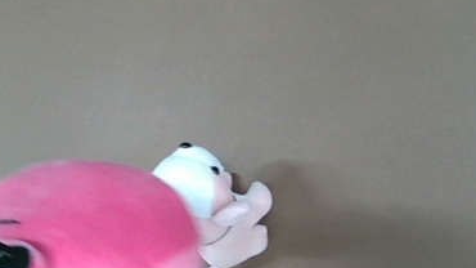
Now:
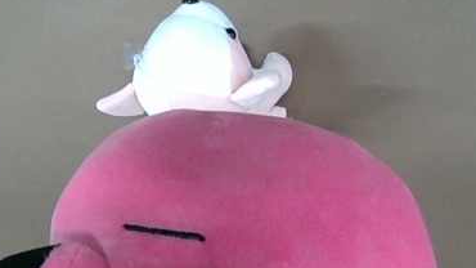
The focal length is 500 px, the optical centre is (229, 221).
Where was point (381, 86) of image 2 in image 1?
[342, 212]
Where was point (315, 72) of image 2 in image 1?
[290, 198]
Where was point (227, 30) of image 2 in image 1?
[212, 167]
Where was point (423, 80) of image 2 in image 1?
[375, 209]
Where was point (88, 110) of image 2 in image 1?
hidden
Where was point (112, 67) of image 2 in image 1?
hidden
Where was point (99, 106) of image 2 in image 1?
hidden
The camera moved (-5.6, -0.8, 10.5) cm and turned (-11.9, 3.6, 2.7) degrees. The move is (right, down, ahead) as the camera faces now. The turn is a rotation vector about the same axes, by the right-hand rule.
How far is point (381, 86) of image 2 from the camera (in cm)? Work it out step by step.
In image 1: (342, 212)
Lens distortion: small
Without the rotation = (342, 212) rotated by (11.9, -3.6, -2.7) degrees = (309, 102)
Parallax in x = 309 − 381 = -72 px
Pixels from centre = 309 − 229 = 80 px
Depth = (focal length × move right − pixels from centre × move ahead) ÷ parallax = (500 × (-5.6) − 80 × 10.5) ÷ (-72) = (-2800 − 840) ÷ (-72) = -3640 ÷ (-72) = 50.6 cm
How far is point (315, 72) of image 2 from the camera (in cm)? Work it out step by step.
In image 1: (290, 198)
Lens distortion: small
Without the rotation = (290, 198) rotated by (11.9, -3.6, -2.7) degrees = (256, 90)
Parallax in x = 256 − 315 = -59 px
Pixels from centre = 256 − 229 = 27 px
Depth = (focal length × move right − pixels from centre × move ahead) ÷ parallax = (500 × (-5.6) − 27 × 10.5) ÷ (-59) = (-2800 − 283.5) ÷ (-59) = -3083.5 ÷ (-59) = 52.3 cm
